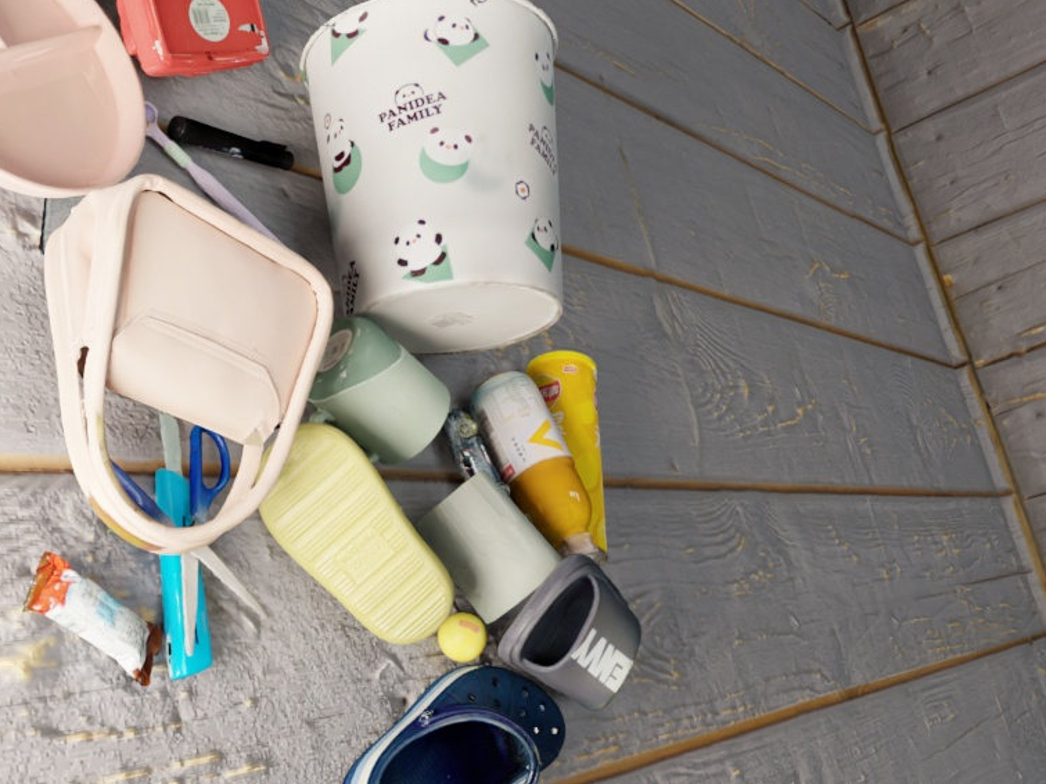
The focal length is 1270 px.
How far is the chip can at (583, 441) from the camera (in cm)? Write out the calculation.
Edges: (532, 359), (606, 551)
Actual size across the line of sight ≈ 20.1 cm
Size in pixels = sqrt((606 - 532)^2 + (551 - 359)^2) = 206 px
Depth = focal length * actual size / size in pixels = 1270 * 20.1 / 206 = 123.9 cm
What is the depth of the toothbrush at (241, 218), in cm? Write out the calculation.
Edges: (66, 210), (277, 238)
Actual size across the line of sight ≈ 15.8 cm
Size in pixels = sqrt((277 - 66)^2 + (238 - 210)^2) = 213 px
Depth = focal length * actual size / size in pixels = 1270 * 15.8 / 213 = 94.2 cm
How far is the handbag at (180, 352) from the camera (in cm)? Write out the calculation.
Edges: (161, 177), (161, 553)
Actual size across the line of sight ≈ 25.2 cm
Size in pixels = 553 - 177 = 376 px
Depth = focal length * actual size / size in pixels = 1270 * 25.2 / 376 = 85.1 cm
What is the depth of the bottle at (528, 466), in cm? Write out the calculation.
Edges: (508, 372), (600, 562)
Actual size across the line of sight ≈ 19.4 cm
Size in pixels = sqrt((600 - 508)^2 + (562 - 372)^2) = 211 px
Depth = focal length * actual size / size in pixels = 1270 * 19.4 / 211 = 116.8 cm
